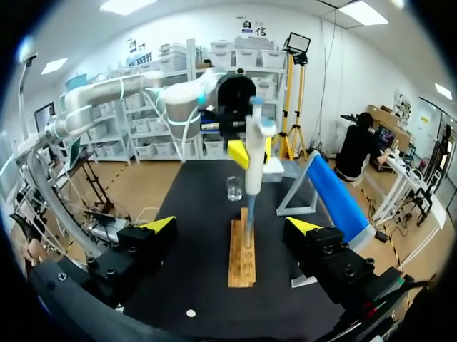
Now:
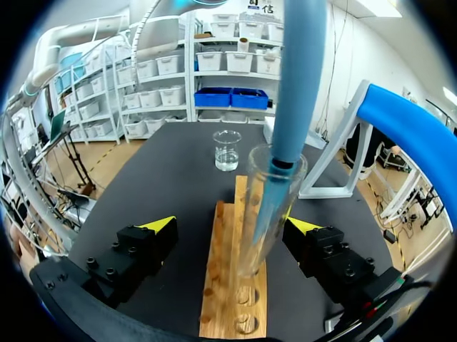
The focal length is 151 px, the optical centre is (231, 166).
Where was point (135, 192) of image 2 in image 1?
[180, 217]
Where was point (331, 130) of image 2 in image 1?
[326, 142]
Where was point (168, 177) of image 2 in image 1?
[200, 206]
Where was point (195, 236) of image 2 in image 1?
[221, 238]
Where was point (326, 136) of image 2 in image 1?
[321, 148]
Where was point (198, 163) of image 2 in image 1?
[216, 196]
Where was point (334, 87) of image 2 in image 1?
[326, 102]
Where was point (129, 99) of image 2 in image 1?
[138, 124]
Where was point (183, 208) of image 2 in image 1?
[213, 224]
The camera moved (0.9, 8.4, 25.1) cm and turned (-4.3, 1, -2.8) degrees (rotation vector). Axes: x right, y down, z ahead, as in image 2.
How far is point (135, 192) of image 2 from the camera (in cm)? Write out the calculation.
Match in image 1: (180, 217)
Lens distortion: too large to triangulate
Depth by eye ≈ 29.6 cm
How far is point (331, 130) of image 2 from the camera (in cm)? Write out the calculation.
Match in image 1: (326, 142)
Lens distortion: too large to triangulate
Depth by eye ≈ 223.2 cm
